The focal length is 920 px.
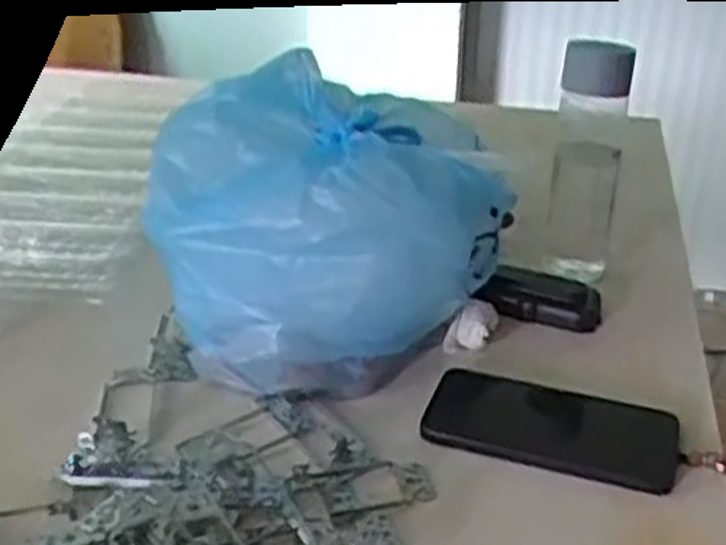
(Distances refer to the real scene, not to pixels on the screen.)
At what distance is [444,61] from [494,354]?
1321 mm

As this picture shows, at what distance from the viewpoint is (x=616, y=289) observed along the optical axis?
85.1 centimetres

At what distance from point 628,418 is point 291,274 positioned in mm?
254

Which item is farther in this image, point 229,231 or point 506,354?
point 506,354

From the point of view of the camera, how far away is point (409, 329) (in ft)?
2.176

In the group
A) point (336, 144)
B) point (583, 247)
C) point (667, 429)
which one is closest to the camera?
point (667, 429)

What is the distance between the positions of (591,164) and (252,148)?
276 millimetres

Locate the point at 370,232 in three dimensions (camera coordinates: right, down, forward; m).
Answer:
(0.005, -0.027, 0.623)

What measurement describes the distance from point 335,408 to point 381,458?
0.197ft

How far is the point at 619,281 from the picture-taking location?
849 mm

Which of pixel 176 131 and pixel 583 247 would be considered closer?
pixel 176 131

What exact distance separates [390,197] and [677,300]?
335 mm

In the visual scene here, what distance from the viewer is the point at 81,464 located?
1.907ft

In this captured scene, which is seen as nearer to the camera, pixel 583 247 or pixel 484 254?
pixel 484 254

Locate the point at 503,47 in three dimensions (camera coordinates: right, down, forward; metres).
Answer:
(0.306, -0.491, 2.003)

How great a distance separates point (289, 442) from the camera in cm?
61.1

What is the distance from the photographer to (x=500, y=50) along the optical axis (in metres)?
2.021

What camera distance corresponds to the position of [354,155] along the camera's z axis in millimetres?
656

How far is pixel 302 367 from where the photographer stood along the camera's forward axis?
0.647 meters

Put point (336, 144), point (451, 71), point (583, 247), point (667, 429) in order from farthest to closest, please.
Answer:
1. point (451, 71)
2. point (583, 247)
3. point (336, 144)
4. point (667, 429)

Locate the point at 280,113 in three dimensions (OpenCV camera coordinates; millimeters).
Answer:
(-63, -122, 713)

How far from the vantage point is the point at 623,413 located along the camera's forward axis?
639 mm

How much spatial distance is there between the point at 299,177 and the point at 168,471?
21.6cm
